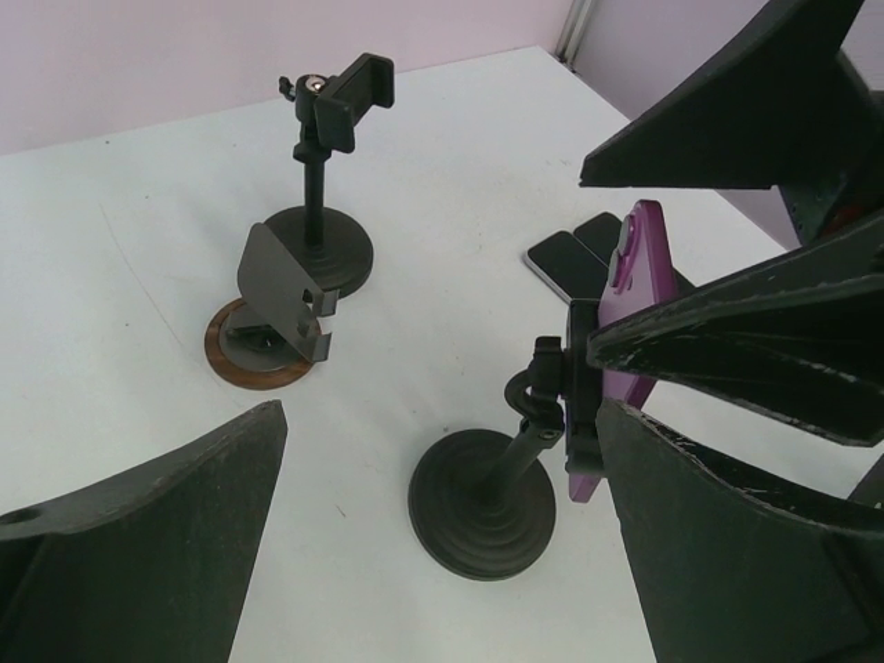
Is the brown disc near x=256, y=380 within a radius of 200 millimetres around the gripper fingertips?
No
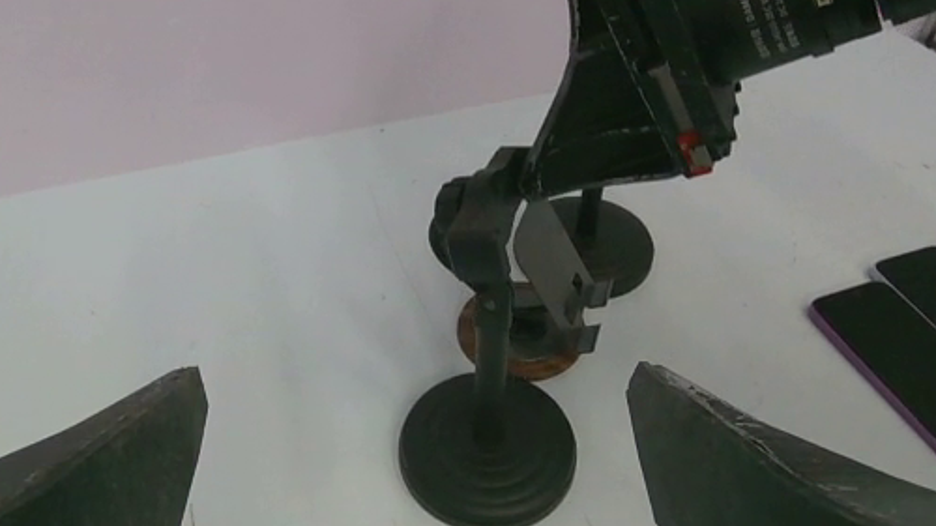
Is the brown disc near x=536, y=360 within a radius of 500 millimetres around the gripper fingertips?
Yes
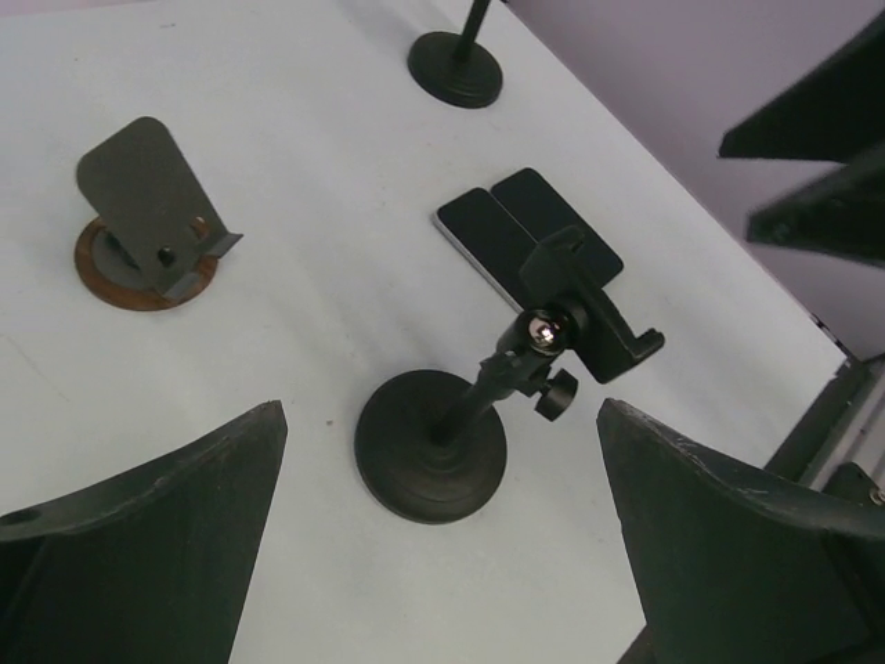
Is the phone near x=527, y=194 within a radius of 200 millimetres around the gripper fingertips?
No
